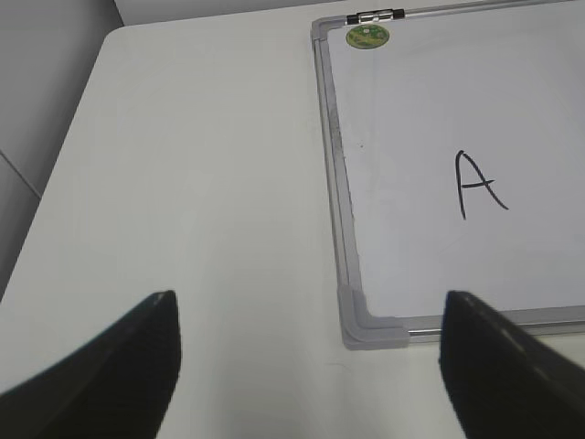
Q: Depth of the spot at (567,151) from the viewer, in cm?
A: approx. 42.7 centimeters
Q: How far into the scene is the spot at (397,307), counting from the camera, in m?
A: approx. 0.351 meters
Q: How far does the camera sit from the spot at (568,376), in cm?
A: approx. 7.8 centimeters
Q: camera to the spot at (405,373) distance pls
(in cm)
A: approx. 32.3 centimeters
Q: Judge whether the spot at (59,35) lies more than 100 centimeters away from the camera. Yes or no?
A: no
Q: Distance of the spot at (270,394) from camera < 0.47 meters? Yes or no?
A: yes
